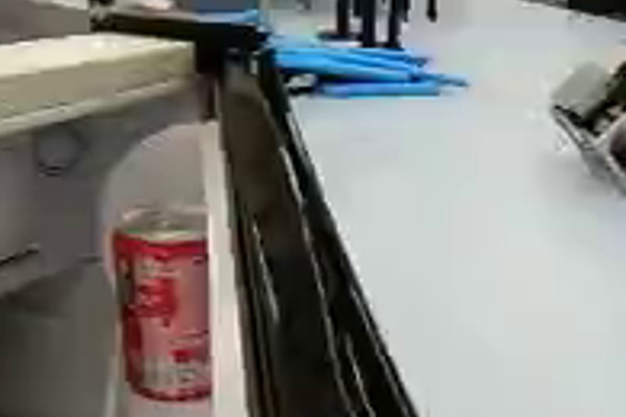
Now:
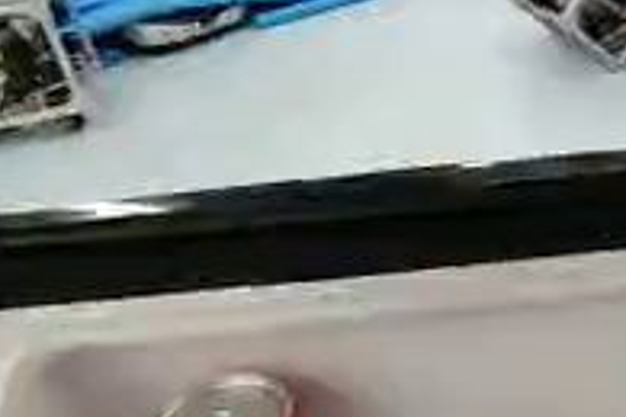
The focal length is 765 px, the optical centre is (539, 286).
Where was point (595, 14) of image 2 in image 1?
[625, 146]
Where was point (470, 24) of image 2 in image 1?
[513, 130]
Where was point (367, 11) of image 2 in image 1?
[425, 102]
